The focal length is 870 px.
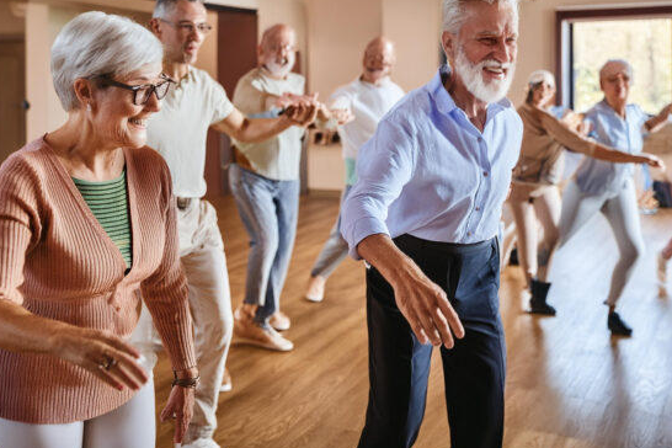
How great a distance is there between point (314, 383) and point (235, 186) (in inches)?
43.4

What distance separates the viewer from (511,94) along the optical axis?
1103 centimetres

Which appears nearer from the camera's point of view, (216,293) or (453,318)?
(453,318)

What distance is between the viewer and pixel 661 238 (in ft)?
26.8

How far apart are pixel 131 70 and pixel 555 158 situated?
4114 millimetres

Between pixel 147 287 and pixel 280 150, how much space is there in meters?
2.59

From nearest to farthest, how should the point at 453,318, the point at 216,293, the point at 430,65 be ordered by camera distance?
the point at 453,318 < the point at 216,293 < the point at 430,65

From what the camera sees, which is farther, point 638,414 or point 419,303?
point 638,414

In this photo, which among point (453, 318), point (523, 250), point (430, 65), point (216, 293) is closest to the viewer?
point (453, 318)

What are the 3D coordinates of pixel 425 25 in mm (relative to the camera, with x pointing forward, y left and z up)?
(10649, -1093, 2434)

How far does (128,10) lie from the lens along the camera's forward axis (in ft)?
37.8

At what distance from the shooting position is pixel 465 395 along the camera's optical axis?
2.21 meters

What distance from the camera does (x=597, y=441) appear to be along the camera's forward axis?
330 centimetres

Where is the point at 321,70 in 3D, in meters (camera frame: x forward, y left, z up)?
(11.13, 0.18, 1.96)

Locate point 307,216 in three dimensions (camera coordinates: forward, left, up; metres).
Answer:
(9.72, 0.32, 0.09)

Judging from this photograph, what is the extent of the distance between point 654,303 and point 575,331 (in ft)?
3.08

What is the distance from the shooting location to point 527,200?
18.0ft

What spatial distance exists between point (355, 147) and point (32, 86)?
6251 millimetres

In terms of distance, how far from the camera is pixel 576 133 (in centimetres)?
467

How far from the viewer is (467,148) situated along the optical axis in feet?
6.90

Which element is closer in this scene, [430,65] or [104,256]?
[104,256]

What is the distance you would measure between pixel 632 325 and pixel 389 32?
6566mm

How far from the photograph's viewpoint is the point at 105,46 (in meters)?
1.62
